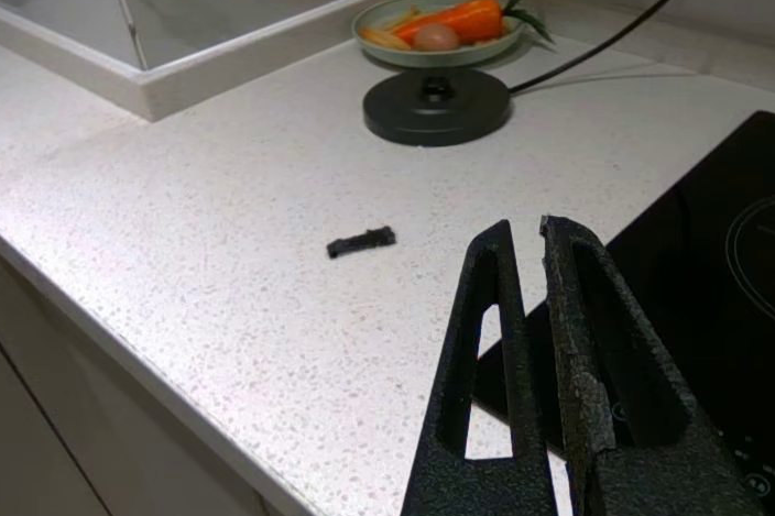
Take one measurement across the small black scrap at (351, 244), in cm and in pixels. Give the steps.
Physical span ≈ 5.0 cm
Endpoints: (327, 250), (394, 234)
Span in pixels = √((394 - 327)² + (250 - 234)²) = 69 px
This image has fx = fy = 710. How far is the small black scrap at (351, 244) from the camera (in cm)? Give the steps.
Depth = focal length · physical span / span in pixels = 710 · 5.0 / 69 = 51.4 cm
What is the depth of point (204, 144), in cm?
65.1
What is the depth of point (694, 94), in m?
0.691
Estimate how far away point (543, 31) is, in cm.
78.3
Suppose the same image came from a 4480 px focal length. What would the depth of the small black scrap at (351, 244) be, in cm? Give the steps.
Depth = focal length · physical span / span in pixels = 4480 · 5.0 / 69 = 324.6 cm
